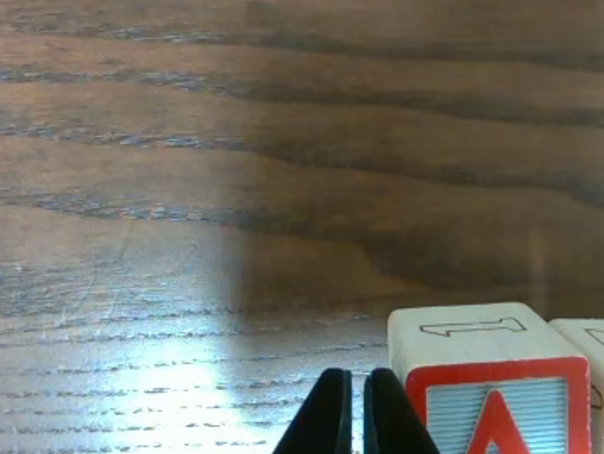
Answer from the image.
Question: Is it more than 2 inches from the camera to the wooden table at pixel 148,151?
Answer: yep

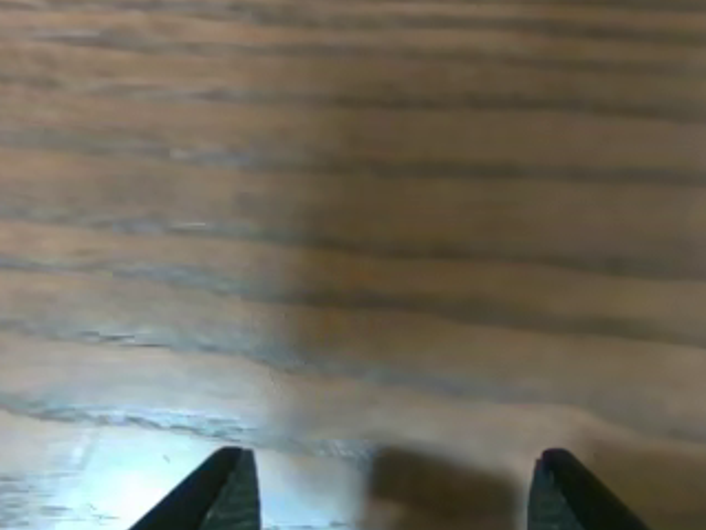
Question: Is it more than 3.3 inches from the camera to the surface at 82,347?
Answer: yep

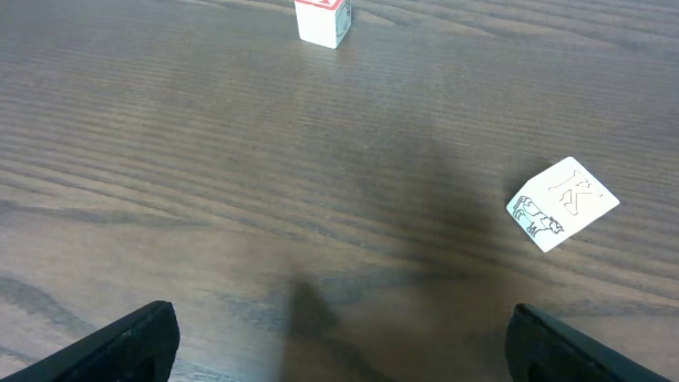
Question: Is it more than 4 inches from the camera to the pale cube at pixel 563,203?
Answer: yep

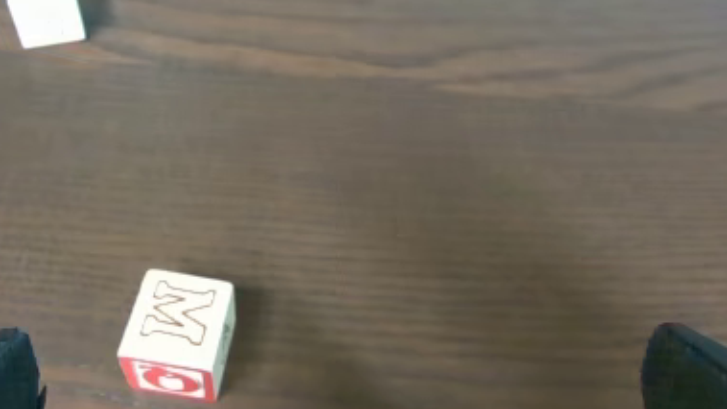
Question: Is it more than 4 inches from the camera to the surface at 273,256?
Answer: yep

